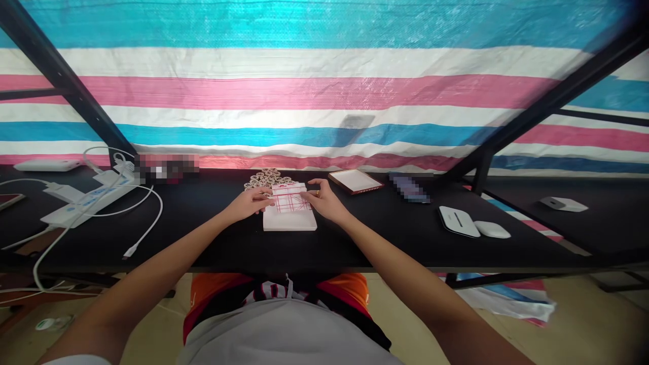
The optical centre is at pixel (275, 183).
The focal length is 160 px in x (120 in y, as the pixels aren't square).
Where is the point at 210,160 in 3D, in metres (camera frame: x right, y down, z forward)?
(-0.223, -0.105, 0.552)

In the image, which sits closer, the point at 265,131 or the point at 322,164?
the point at 265,131

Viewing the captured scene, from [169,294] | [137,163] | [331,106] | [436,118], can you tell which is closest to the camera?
[331,106]

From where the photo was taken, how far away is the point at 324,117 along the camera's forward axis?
38.2 cm

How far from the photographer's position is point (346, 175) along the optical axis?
20.87 inches

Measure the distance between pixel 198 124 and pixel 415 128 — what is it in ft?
1.866

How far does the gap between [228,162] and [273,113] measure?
263 mm

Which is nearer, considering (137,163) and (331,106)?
(331,106)

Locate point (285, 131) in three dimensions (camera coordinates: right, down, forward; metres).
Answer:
(0.026, -0.179, 0.424)

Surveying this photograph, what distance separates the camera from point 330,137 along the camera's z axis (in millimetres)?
436

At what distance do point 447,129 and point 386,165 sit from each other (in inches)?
7.66

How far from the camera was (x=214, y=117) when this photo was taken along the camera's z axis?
384 mm

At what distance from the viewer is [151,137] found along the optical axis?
18.28 inches

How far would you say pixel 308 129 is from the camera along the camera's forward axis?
1.382 feet

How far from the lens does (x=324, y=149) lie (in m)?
0.477

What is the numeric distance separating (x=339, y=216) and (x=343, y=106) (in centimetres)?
31.4

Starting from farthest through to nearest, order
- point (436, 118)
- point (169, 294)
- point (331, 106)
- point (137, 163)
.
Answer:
point (169, 294), point (137, 163), point (436, 118), point (331, 106)

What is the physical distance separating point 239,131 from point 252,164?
6.66 inches

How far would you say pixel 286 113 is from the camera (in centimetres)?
37.2

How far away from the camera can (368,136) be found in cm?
45.9

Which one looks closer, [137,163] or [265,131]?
[265,131]

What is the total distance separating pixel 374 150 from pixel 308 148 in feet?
0.660

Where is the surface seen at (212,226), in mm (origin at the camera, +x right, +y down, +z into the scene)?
(-122, 111, 311)
